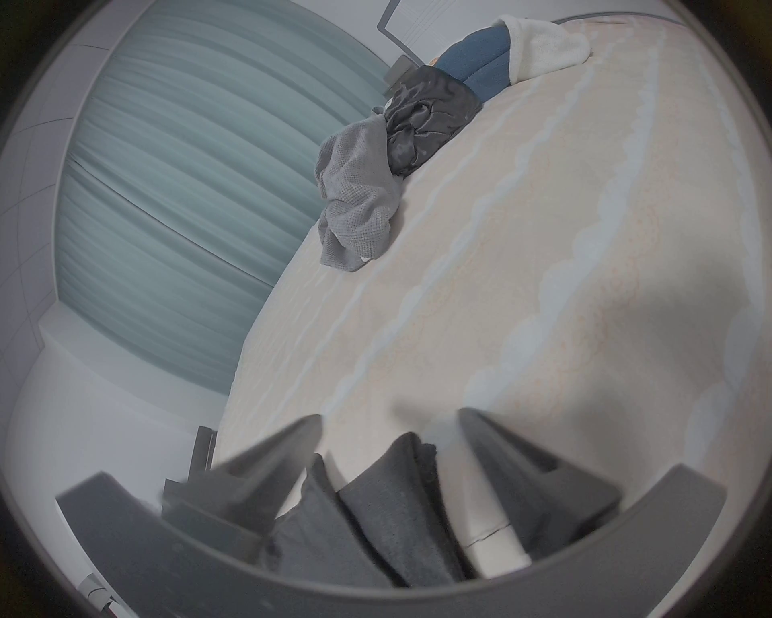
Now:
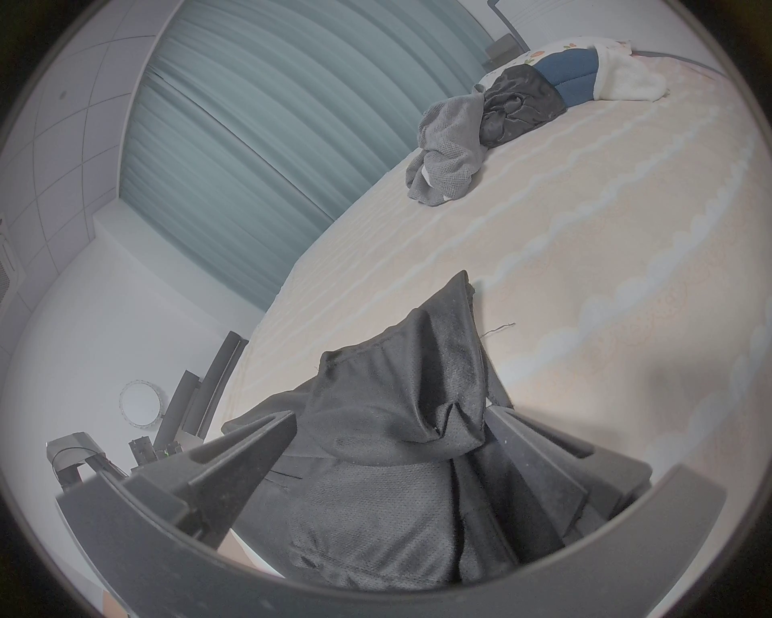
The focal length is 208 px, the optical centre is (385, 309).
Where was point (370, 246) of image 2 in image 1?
[297, 334]
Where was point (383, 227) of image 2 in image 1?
[308, 305]
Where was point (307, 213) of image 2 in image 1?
[245, 286]
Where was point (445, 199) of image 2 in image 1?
[364, 260]
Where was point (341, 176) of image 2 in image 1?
[269, 240]
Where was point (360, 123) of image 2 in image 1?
[276, 182]
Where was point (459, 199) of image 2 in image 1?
[381, 256]
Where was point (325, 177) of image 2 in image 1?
[254, 245]
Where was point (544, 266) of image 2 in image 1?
[552, 397]
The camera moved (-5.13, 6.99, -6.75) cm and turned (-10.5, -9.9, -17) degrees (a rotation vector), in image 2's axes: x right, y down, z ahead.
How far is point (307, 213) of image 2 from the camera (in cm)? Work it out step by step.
Same point in image 1: (245, 286)
Lens distortion: too large to triangulate
Depth by eye ≈ 153.1 cm
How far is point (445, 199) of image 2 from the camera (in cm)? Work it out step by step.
Same point in image 1: (364, 260)
Lens distortion: too large to triangulate
Depth by eye ≈ 28.3 cm
